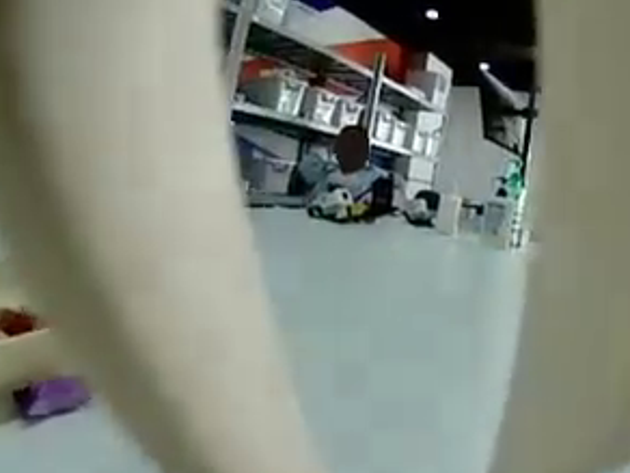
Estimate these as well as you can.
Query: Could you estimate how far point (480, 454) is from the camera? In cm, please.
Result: ~18.3 cm.
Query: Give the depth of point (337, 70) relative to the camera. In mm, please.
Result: ~3507 mm.
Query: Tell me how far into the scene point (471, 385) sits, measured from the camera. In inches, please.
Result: ~10.4 in.
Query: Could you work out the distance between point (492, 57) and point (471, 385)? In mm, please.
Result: ~5459 mm.
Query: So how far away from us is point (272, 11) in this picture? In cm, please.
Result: ~259.1 cm.
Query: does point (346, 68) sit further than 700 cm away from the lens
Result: No.
